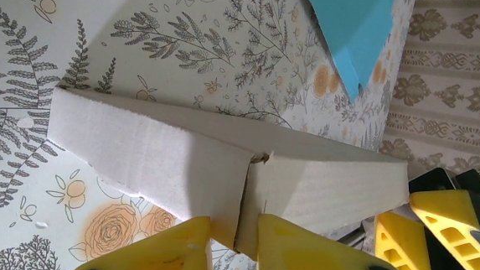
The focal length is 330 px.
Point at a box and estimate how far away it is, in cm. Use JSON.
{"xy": [227, 168], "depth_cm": 9.5}
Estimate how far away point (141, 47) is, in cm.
20.0
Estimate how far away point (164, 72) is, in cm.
21.8
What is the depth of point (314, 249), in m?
0.071
